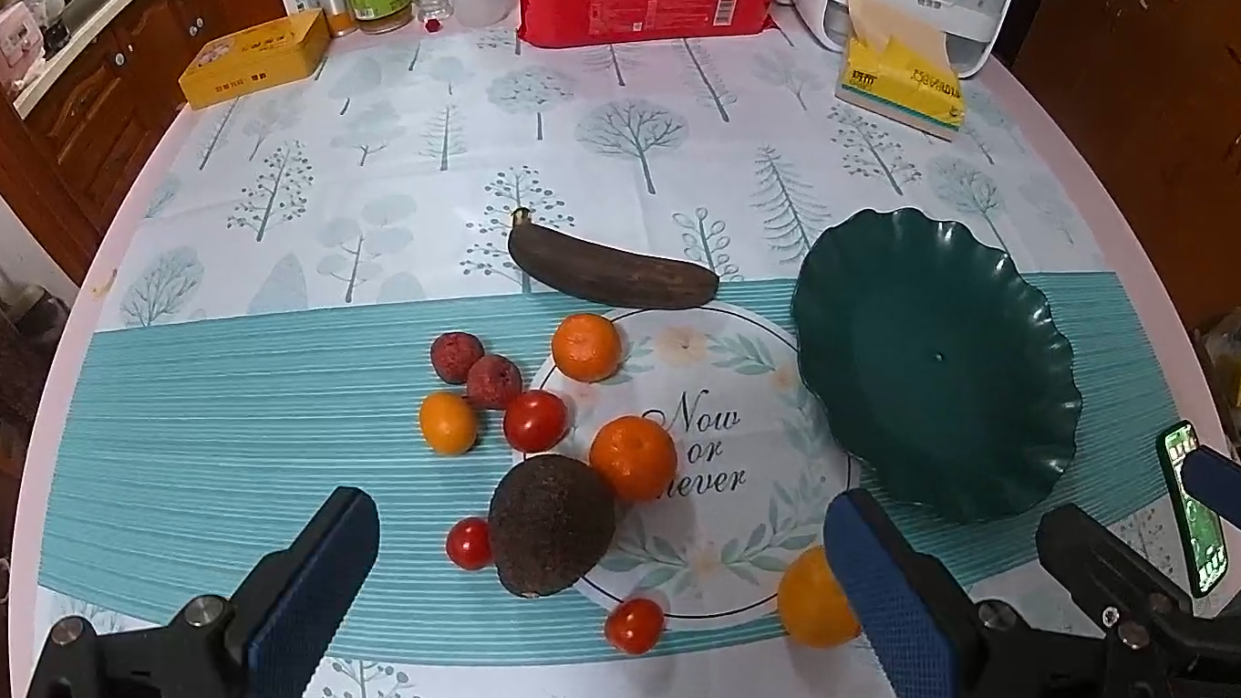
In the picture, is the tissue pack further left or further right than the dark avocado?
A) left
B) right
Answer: B
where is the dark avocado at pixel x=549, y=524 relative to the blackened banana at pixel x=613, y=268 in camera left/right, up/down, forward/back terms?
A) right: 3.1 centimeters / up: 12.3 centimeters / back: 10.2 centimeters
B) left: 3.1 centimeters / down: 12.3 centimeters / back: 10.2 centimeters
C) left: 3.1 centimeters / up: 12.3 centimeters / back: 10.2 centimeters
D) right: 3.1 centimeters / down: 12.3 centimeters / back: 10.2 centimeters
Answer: B
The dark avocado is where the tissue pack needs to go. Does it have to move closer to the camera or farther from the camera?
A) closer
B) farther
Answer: A
